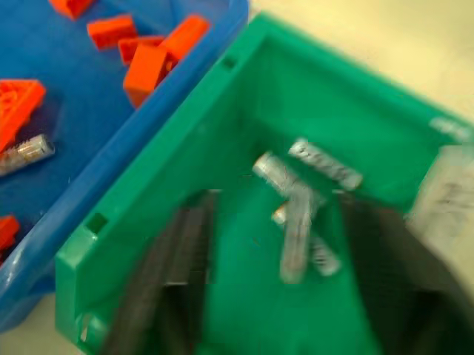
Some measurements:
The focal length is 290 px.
From this vantage point, how far off is the small orange brick at (106, 32)?

around 22.4 centimeters

How far does the small orange brick at (106, 32) extend at its longest?

around 3.4 centimeters

